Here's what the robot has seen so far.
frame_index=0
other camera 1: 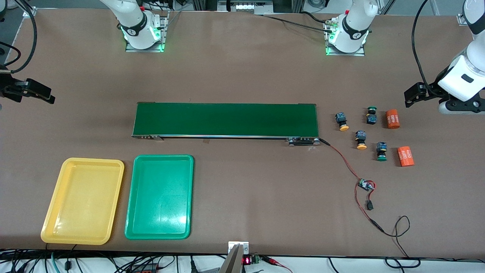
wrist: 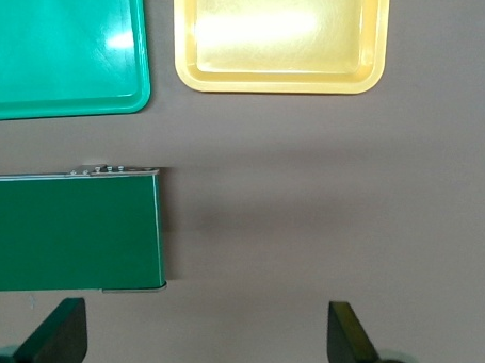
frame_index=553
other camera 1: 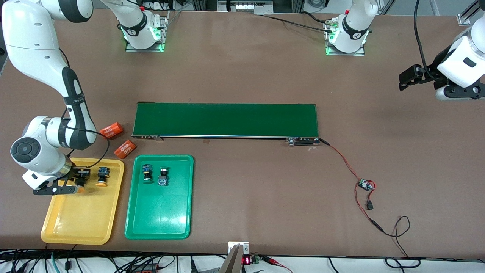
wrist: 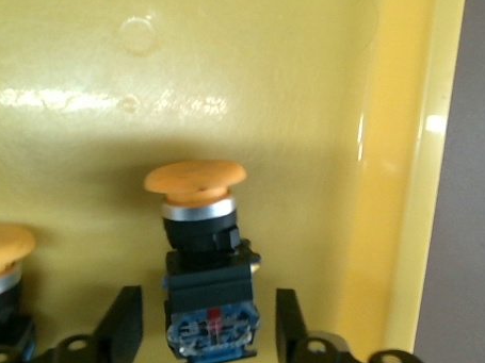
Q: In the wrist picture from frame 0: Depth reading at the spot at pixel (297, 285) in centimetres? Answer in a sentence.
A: The spot at pixel (297, 285) is at a depth of 60.9 cm.
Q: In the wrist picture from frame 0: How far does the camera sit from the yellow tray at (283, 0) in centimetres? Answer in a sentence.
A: The camera is separated from the yellow tray at (283, 0) by 51.7 cm.
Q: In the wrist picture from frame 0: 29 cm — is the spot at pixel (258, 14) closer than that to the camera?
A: No
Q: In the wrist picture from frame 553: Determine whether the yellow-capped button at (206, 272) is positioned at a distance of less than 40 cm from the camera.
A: Yes
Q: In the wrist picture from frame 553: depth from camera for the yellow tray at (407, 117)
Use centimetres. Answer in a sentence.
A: The yellow tray at (407, 117) is at a depth of 18.5 cm.
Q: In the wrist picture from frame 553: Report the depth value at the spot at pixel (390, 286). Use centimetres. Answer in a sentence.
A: Looking through the camera, the spot at pixel (390, 286) is about 19.0 cm away.
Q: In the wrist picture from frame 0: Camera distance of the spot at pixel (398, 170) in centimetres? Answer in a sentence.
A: The distance from the camera to the spot at pixel (398, 170) is 56.9 cm.
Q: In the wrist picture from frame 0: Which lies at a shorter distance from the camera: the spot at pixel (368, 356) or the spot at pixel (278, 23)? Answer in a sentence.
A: Of the two, the spot at pixel (368, 356) and the spot at pixel (278, 23), the one nearest the camera is the spot at pixel (368, 356).
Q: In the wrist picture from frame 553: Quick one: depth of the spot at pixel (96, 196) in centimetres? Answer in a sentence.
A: The photo places the spot at pixel (96, 196) at a depth of 17.4 cm.
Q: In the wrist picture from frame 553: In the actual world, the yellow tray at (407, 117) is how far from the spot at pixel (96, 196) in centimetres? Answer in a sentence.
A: The vector from the yellow tray at (407, 117) to the spot at pixel (96, 196) has a length of 14.1 cm.
